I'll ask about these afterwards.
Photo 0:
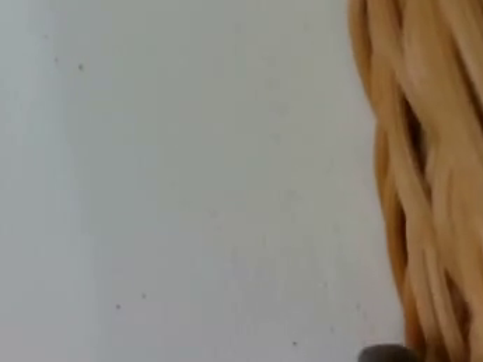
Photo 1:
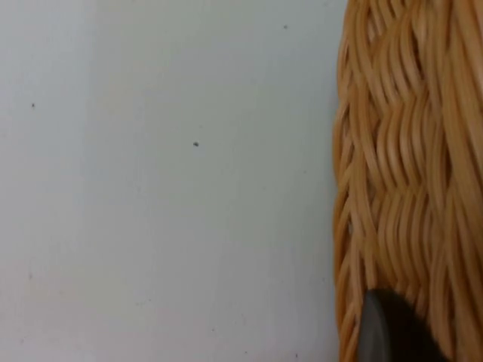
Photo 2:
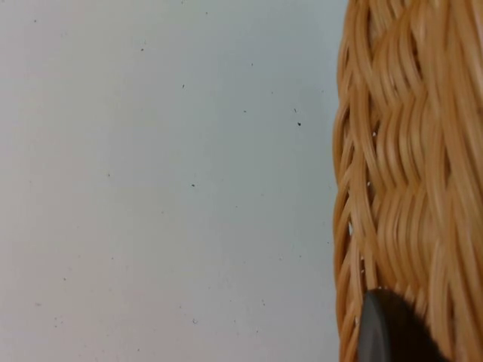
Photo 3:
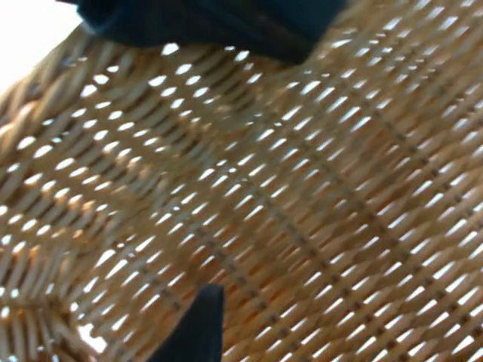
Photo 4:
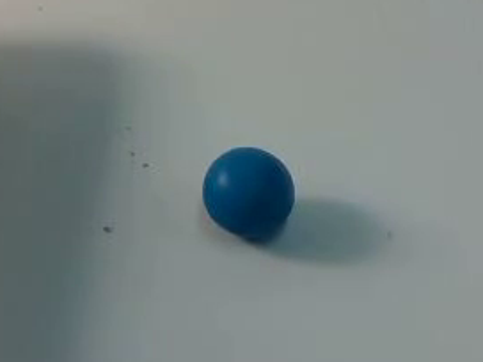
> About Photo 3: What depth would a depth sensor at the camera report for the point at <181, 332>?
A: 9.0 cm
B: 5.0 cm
A
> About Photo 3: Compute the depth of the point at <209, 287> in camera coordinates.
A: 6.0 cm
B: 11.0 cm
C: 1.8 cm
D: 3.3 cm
B
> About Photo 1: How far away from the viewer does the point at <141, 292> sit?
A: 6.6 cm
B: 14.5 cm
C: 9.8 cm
B
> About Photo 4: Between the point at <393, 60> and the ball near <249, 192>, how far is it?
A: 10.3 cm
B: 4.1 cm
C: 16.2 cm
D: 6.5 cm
C
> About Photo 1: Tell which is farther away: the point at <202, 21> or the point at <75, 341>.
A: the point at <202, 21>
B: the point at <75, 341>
A
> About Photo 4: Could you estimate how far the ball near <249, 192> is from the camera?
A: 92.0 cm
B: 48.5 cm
B
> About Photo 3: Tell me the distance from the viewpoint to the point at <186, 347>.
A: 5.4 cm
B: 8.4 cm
B
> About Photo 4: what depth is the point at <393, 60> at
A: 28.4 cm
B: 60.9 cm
B
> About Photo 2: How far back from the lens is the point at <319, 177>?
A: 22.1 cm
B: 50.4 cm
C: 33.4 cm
C
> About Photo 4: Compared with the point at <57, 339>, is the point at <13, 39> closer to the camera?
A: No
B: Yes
A
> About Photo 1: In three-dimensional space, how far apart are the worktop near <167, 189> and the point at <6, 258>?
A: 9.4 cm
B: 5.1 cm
B
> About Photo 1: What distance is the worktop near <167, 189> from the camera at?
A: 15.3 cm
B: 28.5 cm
A
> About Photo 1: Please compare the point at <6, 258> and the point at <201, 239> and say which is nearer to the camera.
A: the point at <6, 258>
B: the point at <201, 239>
A
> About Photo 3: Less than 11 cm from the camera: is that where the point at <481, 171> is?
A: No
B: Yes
A
